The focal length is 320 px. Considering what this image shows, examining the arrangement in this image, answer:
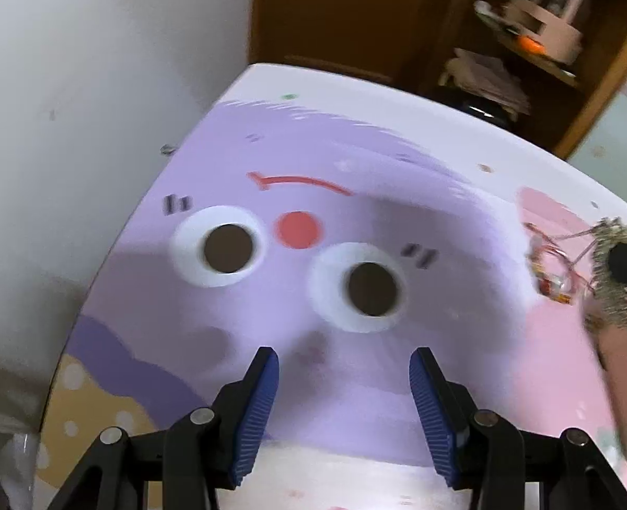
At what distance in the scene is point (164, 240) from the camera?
215 mm

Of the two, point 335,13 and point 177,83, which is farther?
point 335,13

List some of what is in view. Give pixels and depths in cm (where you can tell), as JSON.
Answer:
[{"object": "white wall", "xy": [55, 129]}, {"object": "cartoon mat", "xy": [290, 234], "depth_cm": 22.9}]

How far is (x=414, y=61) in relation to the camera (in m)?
1.267

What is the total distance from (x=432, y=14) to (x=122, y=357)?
1.541 m

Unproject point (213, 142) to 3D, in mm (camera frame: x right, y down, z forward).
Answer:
(-94, -105, 277)

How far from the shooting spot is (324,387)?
17.3cm

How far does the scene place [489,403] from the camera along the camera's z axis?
174 millimetres

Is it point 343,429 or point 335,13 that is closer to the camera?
point 343,429

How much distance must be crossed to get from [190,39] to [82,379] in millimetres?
1146

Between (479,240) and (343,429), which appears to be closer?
(343,429)

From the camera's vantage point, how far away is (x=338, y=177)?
10.51 inches

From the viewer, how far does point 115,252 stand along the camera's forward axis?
20.5 cm

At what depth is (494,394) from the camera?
0.177 meters

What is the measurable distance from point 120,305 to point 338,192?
18.4 centimetres

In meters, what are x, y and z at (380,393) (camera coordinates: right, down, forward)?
(0.039, 0.081, 0.174)

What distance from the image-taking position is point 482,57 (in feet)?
3.408

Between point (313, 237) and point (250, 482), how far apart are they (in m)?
0.165
